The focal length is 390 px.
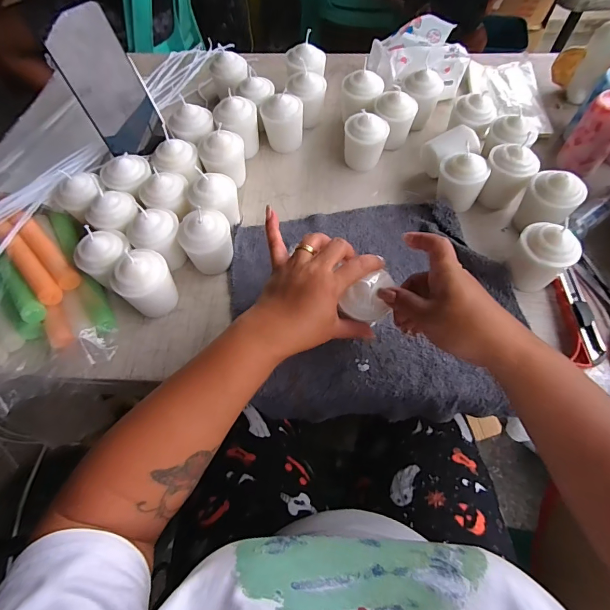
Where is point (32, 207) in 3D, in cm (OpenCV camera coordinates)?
(-32.7, -11.8, 45.6)

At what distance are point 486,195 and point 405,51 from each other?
0.253 metres

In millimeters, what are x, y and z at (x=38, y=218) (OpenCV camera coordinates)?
(-333, -110, 475)

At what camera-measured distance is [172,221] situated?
429 millimetres

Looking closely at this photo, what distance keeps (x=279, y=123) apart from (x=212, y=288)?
0.802ft

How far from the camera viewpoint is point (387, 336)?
0.421 meters

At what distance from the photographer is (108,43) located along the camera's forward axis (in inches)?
16.83

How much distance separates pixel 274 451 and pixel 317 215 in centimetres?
32.9

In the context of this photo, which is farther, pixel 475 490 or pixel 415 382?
pixel 475 490

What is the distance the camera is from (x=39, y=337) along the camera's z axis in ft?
1.402

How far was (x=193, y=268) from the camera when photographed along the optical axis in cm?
47.1

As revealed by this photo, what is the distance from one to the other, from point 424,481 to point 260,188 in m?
0.434

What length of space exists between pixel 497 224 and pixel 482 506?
34.7 centimetres

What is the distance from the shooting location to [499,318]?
28.8 cm

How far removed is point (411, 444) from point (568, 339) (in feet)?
0.758

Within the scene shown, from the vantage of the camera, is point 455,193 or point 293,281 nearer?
point 293,281

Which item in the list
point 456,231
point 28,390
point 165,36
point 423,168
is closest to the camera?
point 28,390

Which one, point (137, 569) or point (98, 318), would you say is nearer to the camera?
point (137, 569)

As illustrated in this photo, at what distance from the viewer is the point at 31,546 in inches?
10.42

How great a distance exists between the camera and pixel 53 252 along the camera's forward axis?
0.431 meters

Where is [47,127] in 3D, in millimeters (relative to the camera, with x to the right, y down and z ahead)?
(-359, -249, 529)

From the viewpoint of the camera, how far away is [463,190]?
46.9 cm

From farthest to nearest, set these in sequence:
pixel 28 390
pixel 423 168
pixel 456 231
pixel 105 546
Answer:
pixel 423 168 > pixel 456 231 > pixel 28 390 > pixel 105 546
